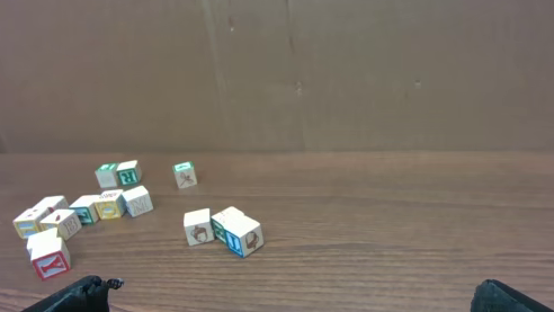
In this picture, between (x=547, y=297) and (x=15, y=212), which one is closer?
(x=547, y=297)

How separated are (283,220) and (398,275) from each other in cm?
16.5

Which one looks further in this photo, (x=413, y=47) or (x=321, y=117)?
(x=321, y=117)

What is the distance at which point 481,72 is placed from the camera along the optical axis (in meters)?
0.518

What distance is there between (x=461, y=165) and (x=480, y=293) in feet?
1.623

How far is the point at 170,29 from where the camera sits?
64.5 centimetres

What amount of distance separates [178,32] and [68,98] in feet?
1.053

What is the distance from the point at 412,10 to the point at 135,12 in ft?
1.516

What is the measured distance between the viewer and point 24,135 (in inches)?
34.93

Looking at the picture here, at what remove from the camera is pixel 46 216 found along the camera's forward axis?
0.517 m

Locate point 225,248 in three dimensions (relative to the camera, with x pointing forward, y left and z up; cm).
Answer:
(42.7, 5.9, -10.8)

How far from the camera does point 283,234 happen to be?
1.430ft

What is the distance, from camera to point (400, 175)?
526 mm

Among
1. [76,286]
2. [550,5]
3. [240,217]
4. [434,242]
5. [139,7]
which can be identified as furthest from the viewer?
[139,7]

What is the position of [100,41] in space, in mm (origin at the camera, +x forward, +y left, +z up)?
(703, 327, 213)

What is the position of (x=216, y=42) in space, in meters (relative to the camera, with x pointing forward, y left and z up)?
(0.627, 0.100, 0.191)

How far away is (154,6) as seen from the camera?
25.04 inches

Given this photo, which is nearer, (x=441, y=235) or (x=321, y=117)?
(x=441, y=235)

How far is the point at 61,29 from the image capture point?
723 millimetres

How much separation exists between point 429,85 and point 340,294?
1.194ft

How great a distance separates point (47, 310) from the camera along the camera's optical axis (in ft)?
0.248

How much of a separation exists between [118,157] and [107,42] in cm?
22.2

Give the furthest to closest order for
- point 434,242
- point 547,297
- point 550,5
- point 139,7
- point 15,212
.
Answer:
point 139,7 → point 15,212 → point 550,5 → point 434,242 → point 547,297
